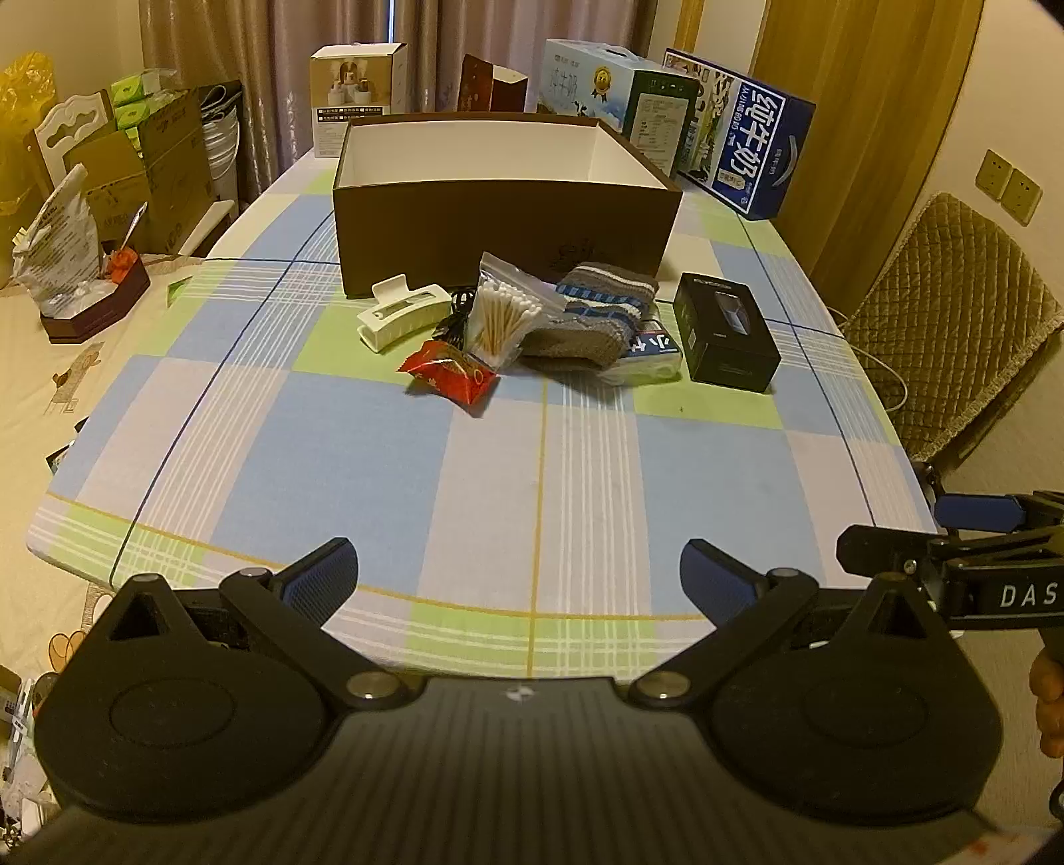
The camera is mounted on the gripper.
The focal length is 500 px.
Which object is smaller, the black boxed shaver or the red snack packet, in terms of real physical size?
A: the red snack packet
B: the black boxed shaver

A

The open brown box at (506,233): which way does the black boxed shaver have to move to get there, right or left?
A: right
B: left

B

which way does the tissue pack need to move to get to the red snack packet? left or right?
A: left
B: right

A

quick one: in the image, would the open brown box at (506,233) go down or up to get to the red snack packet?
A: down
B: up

A

